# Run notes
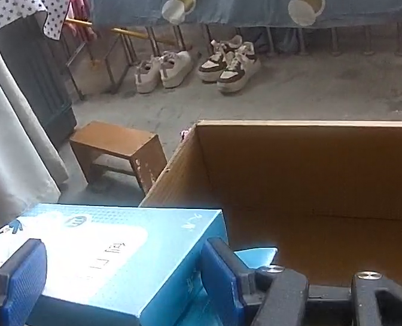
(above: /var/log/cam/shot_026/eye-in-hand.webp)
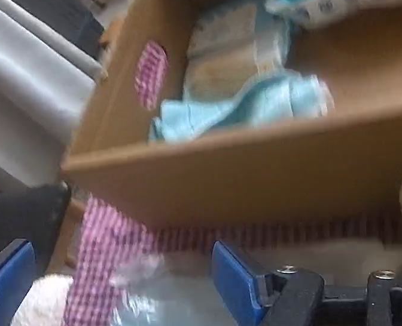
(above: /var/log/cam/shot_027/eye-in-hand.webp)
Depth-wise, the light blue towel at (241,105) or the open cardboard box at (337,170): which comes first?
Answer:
open cardboard box
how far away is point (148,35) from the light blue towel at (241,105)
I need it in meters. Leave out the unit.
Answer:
0.134
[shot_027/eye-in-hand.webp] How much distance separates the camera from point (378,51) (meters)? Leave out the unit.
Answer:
0.350
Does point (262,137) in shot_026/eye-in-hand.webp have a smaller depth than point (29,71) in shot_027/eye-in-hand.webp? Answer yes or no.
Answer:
Yes
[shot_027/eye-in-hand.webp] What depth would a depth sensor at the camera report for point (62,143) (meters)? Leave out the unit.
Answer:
1.317
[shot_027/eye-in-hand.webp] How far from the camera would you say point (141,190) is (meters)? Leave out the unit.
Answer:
0.319
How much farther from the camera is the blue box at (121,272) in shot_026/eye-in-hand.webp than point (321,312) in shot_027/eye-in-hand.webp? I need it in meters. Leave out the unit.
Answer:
0.038
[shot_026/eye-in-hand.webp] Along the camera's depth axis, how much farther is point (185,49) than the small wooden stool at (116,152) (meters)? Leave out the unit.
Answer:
0.815
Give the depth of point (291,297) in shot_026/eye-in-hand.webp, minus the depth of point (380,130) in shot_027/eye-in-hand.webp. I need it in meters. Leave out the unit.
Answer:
-0.110
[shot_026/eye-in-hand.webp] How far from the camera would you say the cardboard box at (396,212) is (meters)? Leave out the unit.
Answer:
0.422
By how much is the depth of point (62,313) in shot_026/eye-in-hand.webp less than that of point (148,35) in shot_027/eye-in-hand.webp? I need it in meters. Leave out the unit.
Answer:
0.309
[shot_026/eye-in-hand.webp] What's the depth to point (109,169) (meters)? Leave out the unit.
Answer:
1.392
